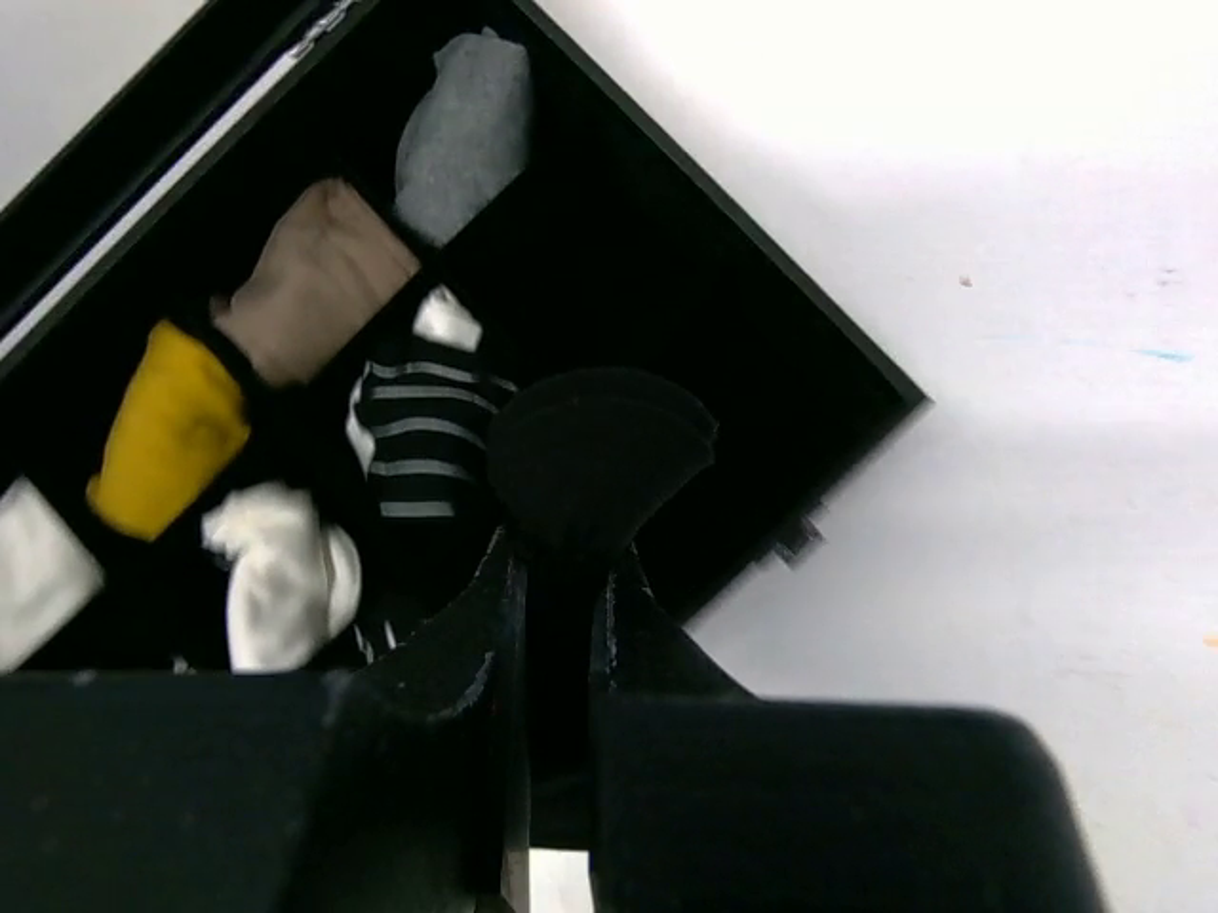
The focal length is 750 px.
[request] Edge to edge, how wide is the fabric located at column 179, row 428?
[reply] roughly 4.8 cm
